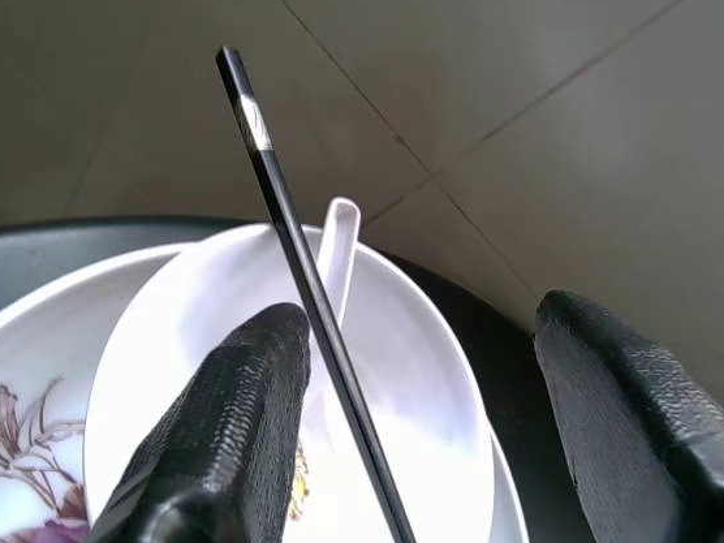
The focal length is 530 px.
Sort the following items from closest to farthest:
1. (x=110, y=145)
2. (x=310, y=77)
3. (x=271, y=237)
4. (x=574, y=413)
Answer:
1. (x=574, y=413)
2. (x=271, y=237)
3. (x=310, y=77)
4. (x=110, y=145)

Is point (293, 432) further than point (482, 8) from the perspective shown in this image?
No

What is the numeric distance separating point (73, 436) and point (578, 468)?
0.141 m

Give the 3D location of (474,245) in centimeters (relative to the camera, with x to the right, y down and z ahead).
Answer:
(7.4, -1.7, 34.5)

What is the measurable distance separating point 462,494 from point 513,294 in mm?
193

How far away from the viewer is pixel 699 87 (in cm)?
23.3

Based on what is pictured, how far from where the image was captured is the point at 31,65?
0.441 m

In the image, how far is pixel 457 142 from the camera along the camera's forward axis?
0.303 metres

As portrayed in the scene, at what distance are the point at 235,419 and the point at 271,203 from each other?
10.5cm

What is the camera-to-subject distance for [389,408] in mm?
208

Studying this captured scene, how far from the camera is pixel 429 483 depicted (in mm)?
192

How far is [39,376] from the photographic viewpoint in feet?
0.486

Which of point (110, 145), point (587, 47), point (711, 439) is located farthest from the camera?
point (110, 145)

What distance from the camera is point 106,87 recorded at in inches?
16.25

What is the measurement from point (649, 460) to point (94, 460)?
106 millimetres

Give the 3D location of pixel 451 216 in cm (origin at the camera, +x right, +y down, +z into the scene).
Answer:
(5.7, -3.5, 33.8)

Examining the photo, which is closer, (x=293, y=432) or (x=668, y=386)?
(x=668, y=386)

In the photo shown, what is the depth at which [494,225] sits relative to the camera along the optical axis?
329 millimetres

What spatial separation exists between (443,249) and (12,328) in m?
0.268

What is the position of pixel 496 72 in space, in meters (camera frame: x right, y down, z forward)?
(0.069, -0.101, 0.268)

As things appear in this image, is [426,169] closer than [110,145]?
Yes

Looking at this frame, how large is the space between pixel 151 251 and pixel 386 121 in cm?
19.5

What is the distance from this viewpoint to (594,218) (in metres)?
0.296
